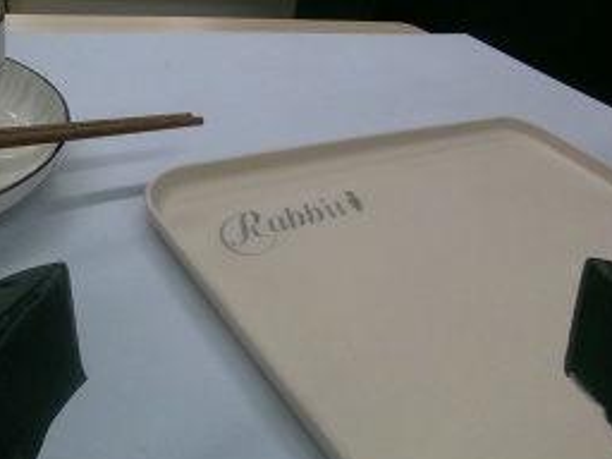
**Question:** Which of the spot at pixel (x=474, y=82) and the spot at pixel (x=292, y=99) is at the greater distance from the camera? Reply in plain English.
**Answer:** The spot at pixel (x=474, y=82) is farther.

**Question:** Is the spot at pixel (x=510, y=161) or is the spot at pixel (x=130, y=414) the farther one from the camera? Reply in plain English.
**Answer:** The spot at pixel (x=510, y=161) lies farther out.

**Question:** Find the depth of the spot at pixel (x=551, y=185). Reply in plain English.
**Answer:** 410 millimeters from the camera.

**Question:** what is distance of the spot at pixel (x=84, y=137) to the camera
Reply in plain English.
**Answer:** It's about 240 millimeters away.

